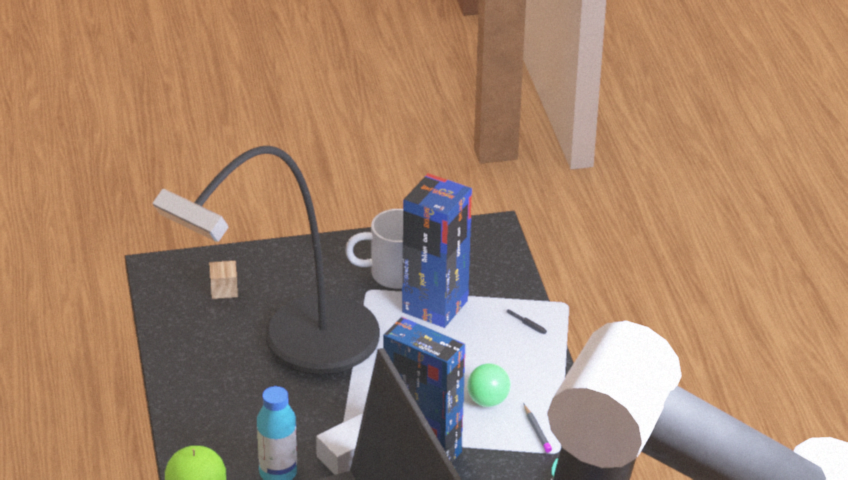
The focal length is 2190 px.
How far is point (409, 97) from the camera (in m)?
4.899
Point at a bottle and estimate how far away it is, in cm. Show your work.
Pixel: (276, 436)
Endpoints: (258, 434), (295, 433)
Span in pixels = sqrt((295 - 258)^2 + (434 - 433)^2) = 37 px
Actual span ≈ 4.5 cm
Depth = focal length * actual span / span in pixels = 2190 * 4.5 / 37 = 266.4 cm
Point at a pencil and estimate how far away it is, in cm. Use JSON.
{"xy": [538, 430], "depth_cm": 279.9}
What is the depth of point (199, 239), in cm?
448.7
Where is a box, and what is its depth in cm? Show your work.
Pixel: (436, 250)
Endpoints: (403, 249), (469, 251)
Span in pixels = sqrt((469 - 403)^2 + (251 - 249)^2) = 66 px
Actual span ≈ 9.2 cm
Depth = focal length * actual span / span in pixels = 2190 * 9.2 / 66 = 305.3 cm
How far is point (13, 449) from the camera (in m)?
3.996
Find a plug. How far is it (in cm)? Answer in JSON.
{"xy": [528, 322], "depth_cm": 296.7}
